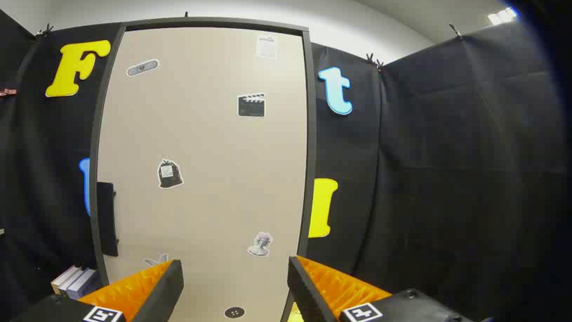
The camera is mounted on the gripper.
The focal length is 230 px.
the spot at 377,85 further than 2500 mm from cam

no

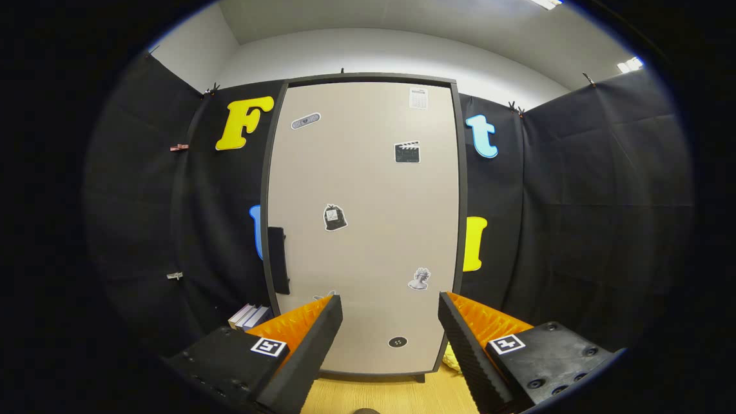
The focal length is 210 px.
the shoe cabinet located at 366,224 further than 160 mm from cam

yes

